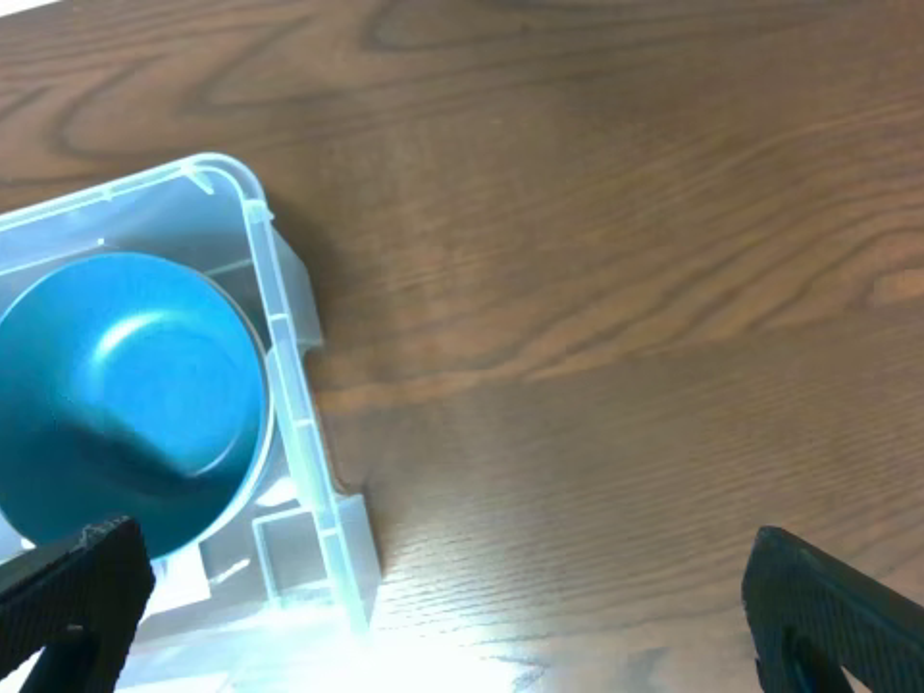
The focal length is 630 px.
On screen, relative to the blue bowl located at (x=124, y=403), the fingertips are lower.
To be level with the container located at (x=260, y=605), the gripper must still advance 231mm.
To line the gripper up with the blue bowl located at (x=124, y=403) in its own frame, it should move 201mm left and 127mm down.
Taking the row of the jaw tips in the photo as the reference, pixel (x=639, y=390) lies above it.
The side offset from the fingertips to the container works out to 118mm left.
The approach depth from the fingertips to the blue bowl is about 271mm.
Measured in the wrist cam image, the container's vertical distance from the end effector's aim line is 258mm down.
